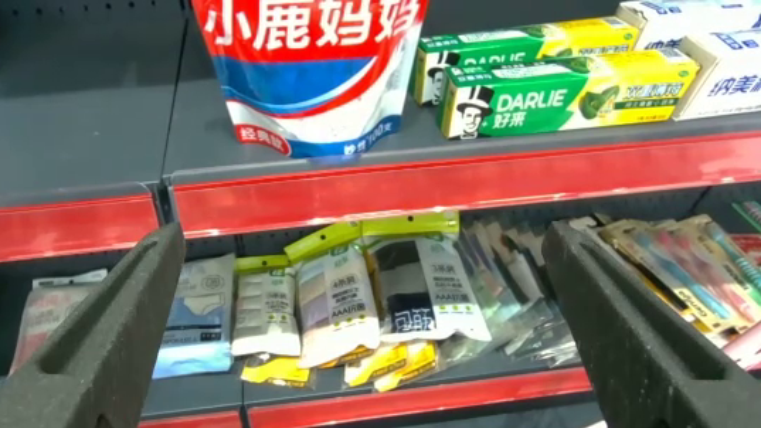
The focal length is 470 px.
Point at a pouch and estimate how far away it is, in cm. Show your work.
Pixel: (306, 71)
Edge pixels: (218, 79), (408, 79)
Span in the image = 408 - 218 = 190 px
Physical span ≈ 12.5 cm
Distance from the camera = focal length * physical span / span in the image = 470 * 12.5 / 190 = 30.9 cm
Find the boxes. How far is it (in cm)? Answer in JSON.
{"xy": [540, 85], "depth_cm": 33.2}
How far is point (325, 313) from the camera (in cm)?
68.5
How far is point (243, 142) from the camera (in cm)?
34.7
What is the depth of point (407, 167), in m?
0.335
